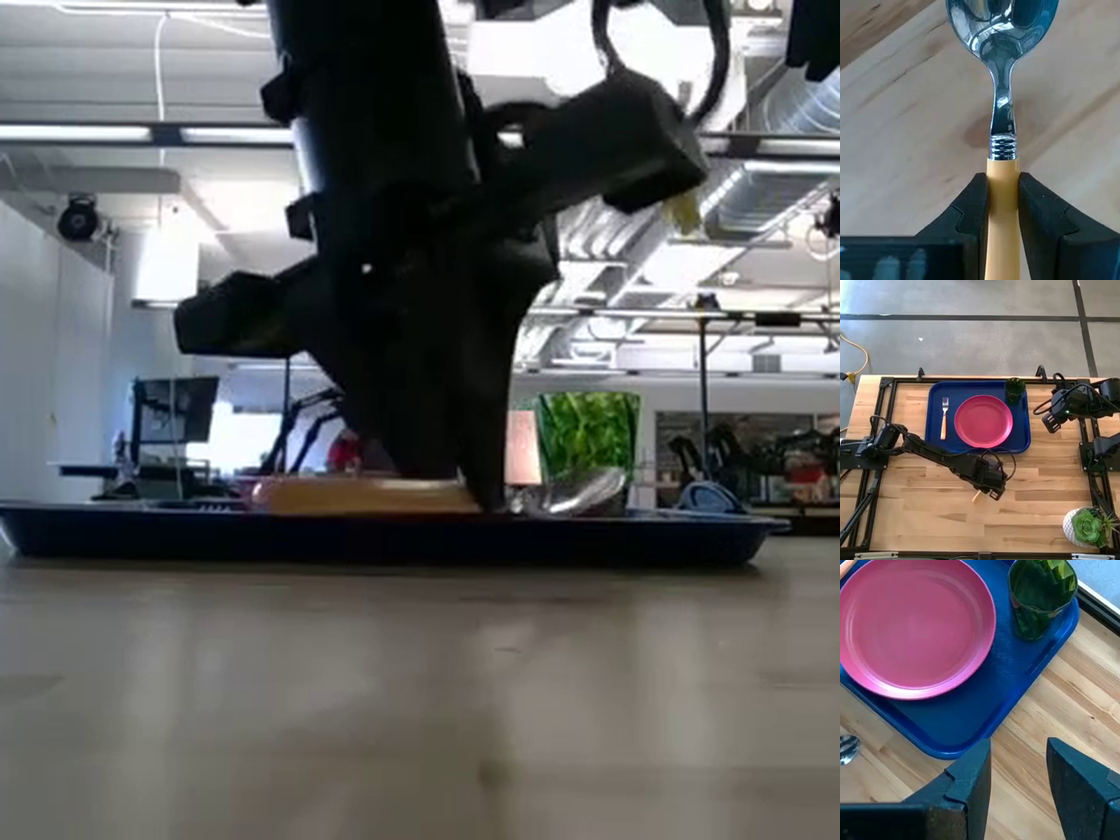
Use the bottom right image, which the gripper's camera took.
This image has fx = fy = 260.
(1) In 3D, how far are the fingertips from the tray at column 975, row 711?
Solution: 30.2 centimetres
